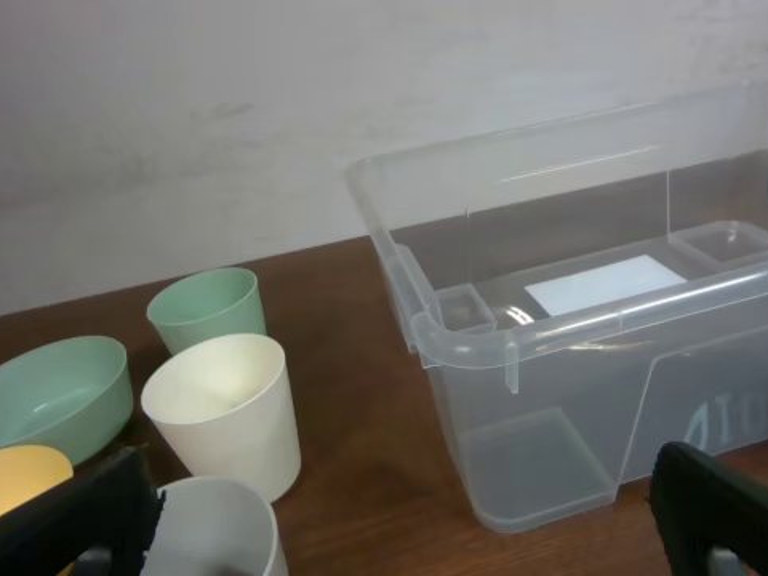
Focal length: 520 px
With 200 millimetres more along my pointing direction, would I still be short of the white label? Yes
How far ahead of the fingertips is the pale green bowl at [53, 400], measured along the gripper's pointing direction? 262 millimetres in the pointing direction.
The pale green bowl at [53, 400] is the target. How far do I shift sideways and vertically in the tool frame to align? You'd move 287 millimetres to the left and 192 millimetres down.
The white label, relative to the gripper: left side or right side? The answer is right.
